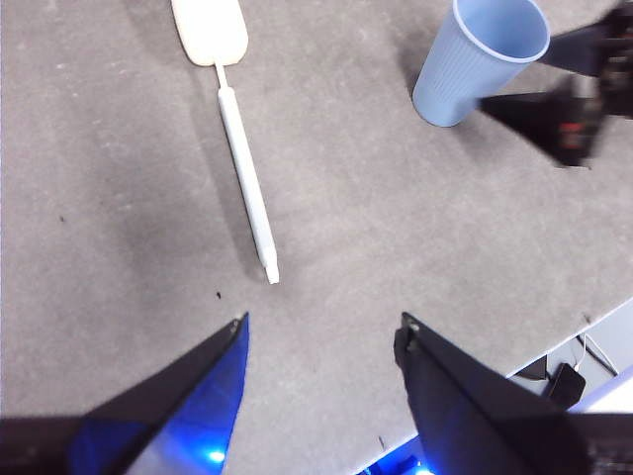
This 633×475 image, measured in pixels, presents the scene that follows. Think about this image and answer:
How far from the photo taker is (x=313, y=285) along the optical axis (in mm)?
353

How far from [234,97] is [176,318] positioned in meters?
0.182

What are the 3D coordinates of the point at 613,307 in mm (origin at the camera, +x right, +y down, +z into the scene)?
(264, 63, 411)

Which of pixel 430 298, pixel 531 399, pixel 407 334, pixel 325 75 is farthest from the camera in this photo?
pixel 325 75

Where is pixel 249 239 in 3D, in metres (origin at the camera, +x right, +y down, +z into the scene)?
(-0.059, 0.001, 0.355)

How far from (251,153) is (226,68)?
3.52 inches

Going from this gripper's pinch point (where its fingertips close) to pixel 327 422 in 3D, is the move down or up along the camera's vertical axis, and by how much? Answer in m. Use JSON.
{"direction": "down", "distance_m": 0.104}

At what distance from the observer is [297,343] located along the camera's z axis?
0.335 m

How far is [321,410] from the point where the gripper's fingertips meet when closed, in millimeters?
214

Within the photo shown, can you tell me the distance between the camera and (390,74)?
1.482 ft

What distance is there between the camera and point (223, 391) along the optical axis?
0.105 m

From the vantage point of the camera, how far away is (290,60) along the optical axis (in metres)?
0.429

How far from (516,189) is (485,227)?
59mm

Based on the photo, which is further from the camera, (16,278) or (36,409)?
(16,278)

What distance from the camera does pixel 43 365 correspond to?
293 millimetres

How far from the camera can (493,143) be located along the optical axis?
449 millimetres

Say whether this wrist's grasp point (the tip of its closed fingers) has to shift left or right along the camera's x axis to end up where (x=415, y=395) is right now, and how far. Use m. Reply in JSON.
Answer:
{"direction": "right", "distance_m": 0.023}

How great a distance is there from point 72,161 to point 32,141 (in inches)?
1.34

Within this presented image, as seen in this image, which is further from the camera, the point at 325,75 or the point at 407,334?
the point at 325,75

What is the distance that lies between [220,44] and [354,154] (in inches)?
5.70

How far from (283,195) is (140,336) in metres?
0.153

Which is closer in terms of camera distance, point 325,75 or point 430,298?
point 430,298

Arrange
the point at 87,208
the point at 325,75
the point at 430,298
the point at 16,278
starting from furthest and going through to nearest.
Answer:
the point at 325,75
the point at 430,298
the point at 87,208
the point at 16,278

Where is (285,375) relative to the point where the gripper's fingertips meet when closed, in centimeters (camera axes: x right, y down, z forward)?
(-2.8, 7.3, 19.3)

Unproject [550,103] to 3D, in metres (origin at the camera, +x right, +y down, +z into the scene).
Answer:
(0.168, -0.100, 0.336)

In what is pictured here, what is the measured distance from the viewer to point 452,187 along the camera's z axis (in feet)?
1.373

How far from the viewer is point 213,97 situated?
39.4cm
